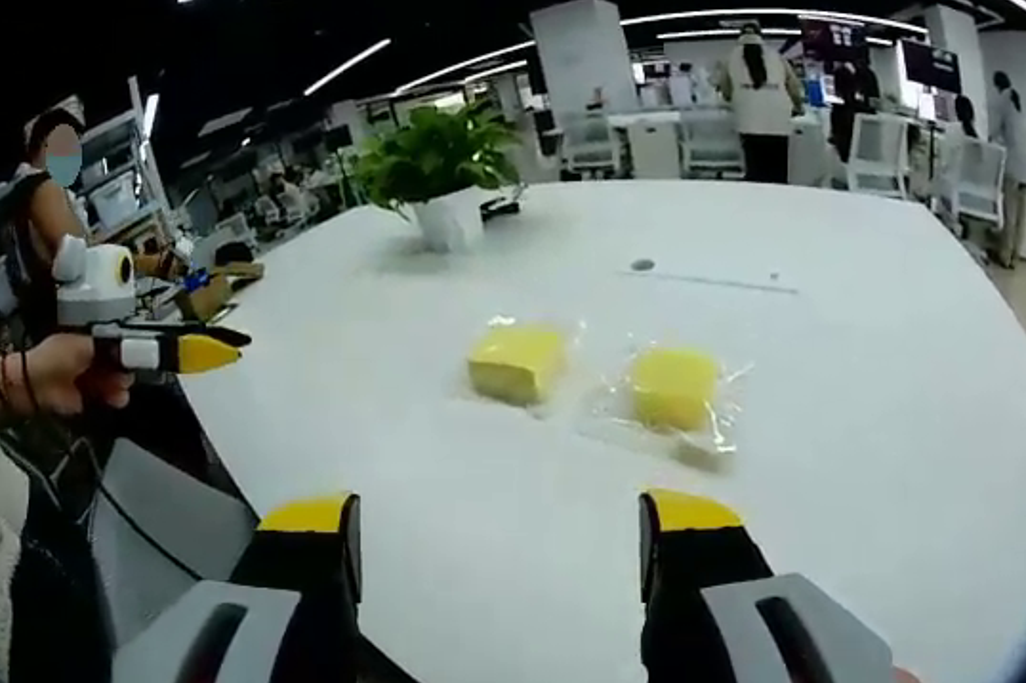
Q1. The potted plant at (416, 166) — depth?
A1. 30.7 inches

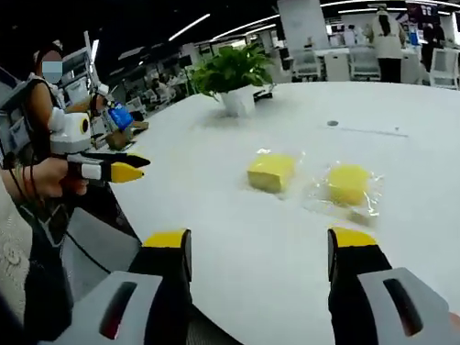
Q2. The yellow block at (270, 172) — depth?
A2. 15.6 inches

